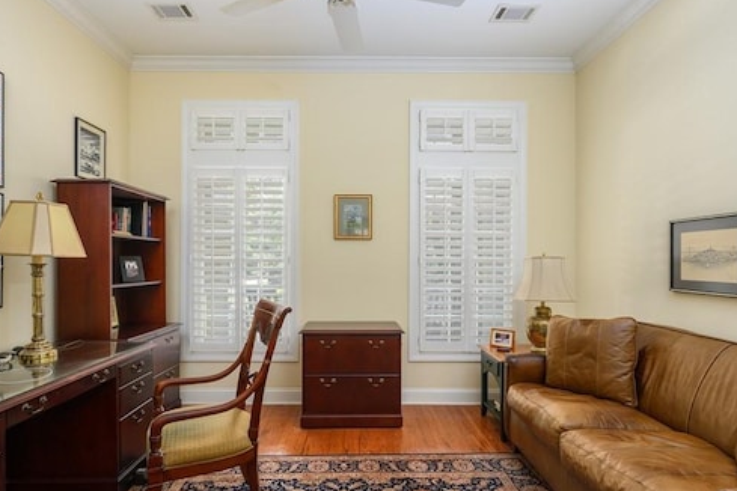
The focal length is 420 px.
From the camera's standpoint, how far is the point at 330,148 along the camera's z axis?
154 inches

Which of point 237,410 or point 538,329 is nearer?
point 237,410

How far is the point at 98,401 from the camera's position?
2.31 meters

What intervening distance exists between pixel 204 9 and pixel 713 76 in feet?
10.8

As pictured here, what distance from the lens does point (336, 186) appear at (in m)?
3.91

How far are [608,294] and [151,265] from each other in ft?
12.6

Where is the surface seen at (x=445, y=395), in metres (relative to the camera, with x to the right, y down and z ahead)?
(0.71, 1.40, 3.88)

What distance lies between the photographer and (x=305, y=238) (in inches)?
153

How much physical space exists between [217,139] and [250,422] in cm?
271

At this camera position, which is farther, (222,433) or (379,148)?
(379,148)

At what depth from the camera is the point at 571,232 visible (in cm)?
401

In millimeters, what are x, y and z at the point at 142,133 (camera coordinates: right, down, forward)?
(-2086, -1026, 3853)

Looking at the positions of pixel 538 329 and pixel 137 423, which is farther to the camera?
pixel 538 329

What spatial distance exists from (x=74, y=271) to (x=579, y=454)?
10.3 ft

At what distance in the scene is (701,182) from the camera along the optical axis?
2579 mm

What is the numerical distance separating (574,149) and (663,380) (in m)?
2.34

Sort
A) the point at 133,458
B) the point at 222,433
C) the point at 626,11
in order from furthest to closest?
1. the point at 626,11
2. the point at 133,458
3. the point at 222,433

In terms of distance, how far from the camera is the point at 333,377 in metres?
3.33

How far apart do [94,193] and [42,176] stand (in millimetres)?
342

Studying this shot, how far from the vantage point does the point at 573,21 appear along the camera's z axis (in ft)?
11.1

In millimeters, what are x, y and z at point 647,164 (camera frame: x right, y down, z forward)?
(1953, -560, 3053)

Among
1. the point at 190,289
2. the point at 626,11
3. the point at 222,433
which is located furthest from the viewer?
the point at 190,289

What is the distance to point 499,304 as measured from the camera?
12.9ft
